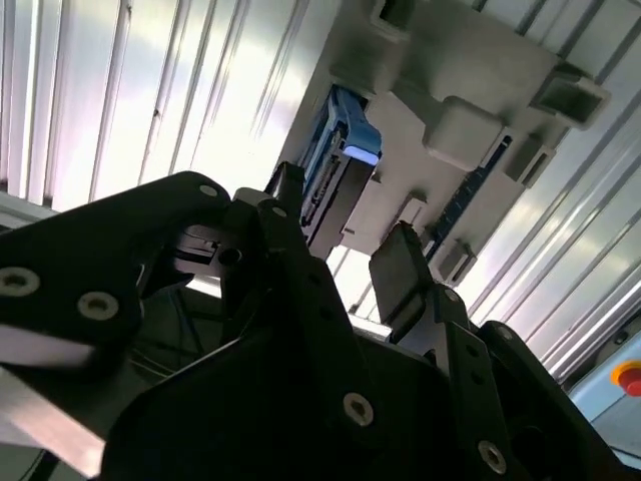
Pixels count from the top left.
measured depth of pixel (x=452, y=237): 379 millimeters
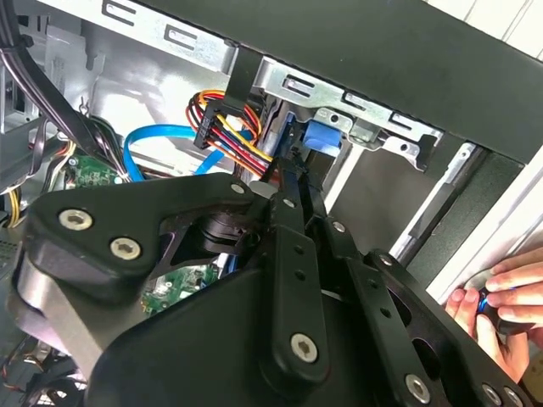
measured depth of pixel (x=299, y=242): 95 millimeters
